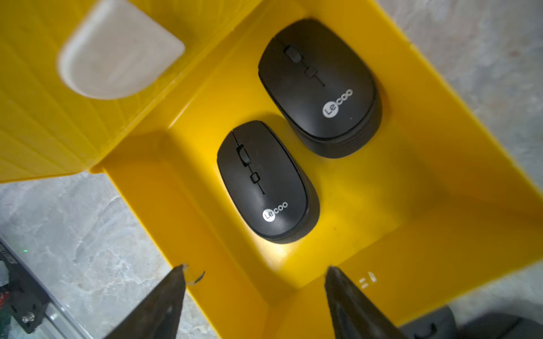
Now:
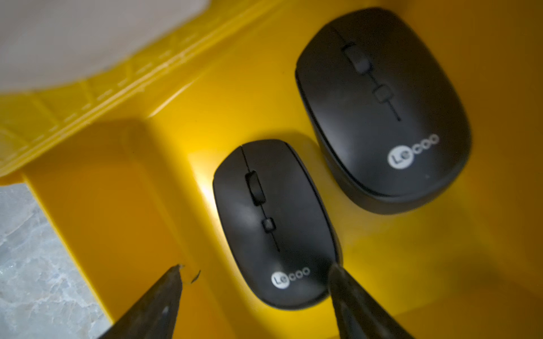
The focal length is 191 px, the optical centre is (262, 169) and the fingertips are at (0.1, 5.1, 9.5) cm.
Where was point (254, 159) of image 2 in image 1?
[241, 136]
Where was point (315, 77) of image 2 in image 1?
[270, 73]
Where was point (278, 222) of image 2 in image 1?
[261, 174]
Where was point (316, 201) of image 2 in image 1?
[283, 153]
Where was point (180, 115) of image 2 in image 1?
[190, 121]
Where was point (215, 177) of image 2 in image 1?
[218, 156]
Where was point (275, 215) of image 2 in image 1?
[258, 169]
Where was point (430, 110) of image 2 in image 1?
[343, 77]
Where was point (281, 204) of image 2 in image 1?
[261, 161]
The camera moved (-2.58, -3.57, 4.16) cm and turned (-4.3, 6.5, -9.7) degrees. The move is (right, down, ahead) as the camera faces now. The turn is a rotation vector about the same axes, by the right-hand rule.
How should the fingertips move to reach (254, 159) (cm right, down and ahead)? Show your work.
Same point in image 1: (241, 136)
Lens distortion: small
Corrected for the turn = (241, 136) rotated by (4.3, -6.5, 9.7) degrees = (226, 115)
Parallax in y = 115 - 159 = -44 px
Pixels from centre = 115 - 169 = -54 px
Depth = (focal length * move down - pixels from centre * move ahead) / parallax = (191 * (-3.57) - (-54) * 4.16) / (-44) = (-681.87 - (-224.64)) / (-44) = -457.23 / (-44) = 10.4 cm
Right of the camera = (x - centre x) * depth / focal length = (254 - 262) * 10.4 / 191 = -0.4 cm
Down from the camera = (y - centre y) * depth / focal length = (159 - 169) * 10.4 / 191 = -0.5 cm
From the fingertips = (right, down, depth) - fingertips = (-0.4, -0.5, 10.4) - (0.1, 5.1, 9.5) = (-0.5, -5.6, 0.9) cm
Would closing now pinch that exact spot? no
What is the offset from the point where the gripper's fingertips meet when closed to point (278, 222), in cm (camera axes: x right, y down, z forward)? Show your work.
Same point in image 1: (261, 174)
Lens distortion: small
Corrected for the turn = (261, 174) rotated by (4.3, -6.5, 9.7) degrees = (240, 158)
Parallax in y = 158 - 222 = -64 px
Pixels from centre = 158 - 169 = -11 px
Depth = (focal length * move down - pixels from centre * move ahead) / parallax = (191 * (-3.57) - (-11) * 4.16) / (-64) = (-681.87 - (-45.76)) / (-64) = -636.11 / (-64) = 9.9 cm
Right of the camera ~ 0.8 cm
Down from the camera ~ 2.6 cm
From the fingertips = (right, down, depth) - fingertips = (0.8, 2.6, 9.9) - (0.1, 5.1, 9.5) = (0.7, -2.5, 0.4) cm
Would closing now pinch that exact spot? no
